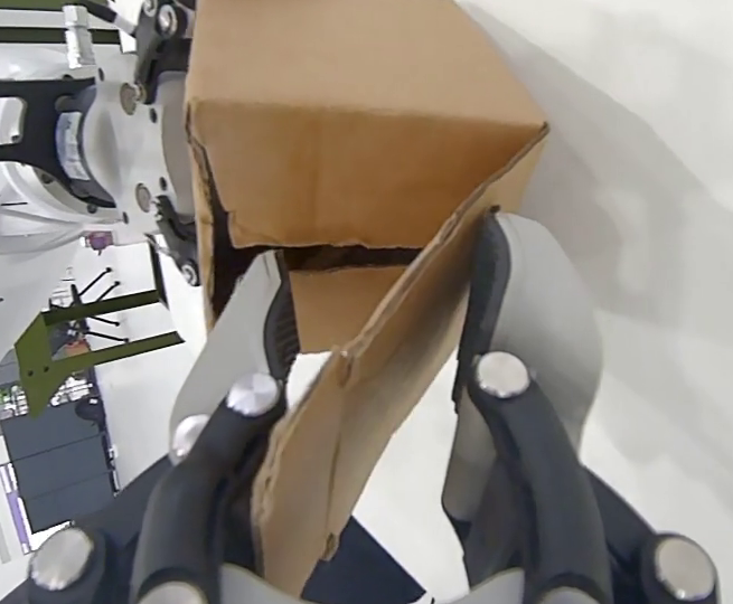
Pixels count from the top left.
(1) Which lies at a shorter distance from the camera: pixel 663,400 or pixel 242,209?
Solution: Pixel 242,209
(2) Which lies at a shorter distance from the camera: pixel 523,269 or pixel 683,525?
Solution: Pixel 523,269
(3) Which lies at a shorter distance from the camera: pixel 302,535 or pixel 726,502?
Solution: Pixel 302,535
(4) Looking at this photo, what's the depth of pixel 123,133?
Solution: 0.213 metres
